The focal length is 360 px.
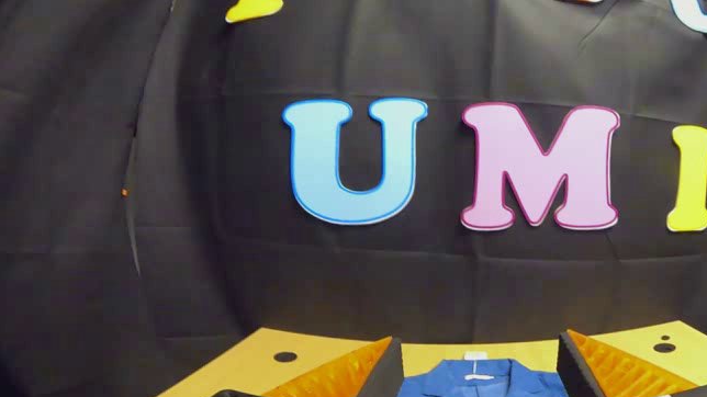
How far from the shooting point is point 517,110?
67.3cm

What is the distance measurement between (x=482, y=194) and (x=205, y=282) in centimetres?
78.6

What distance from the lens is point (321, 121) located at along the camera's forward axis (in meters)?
0.804

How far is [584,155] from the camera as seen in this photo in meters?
0.629

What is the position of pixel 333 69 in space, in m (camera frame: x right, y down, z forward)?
(-0.066, -0.341, 0.792)

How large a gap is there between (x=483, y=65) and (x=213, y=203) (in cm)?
78.1

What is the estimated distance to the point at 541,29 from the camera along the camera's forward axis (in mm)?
643

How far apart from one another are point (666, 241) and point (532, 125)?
0.461m

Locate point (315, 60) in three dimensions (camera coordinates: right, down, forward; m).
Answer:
(-0.113, -0.373, 0.806)

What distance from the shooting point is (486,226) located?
2.299 ft

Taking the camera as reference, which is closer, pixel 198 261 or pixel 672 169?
pixel 672 169

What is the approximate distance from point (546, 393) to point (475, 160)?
540mm

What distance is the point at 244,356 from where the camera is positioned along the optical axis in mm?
710

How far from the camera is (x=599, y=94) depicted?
0.610 meters

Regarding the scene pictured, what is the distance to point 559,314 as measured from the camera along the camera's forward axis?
66.9 centimetres

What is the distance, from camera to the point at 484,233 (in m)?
0.715

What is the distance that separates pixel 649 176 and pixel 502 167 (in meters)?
0.357

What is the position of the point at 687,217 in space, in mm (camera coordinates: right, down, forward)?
(760, 58, 542)

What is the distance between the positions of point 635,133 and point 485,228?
434 millimetres

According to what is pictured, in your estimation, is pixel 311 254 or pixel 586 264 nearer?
pixel 586 264
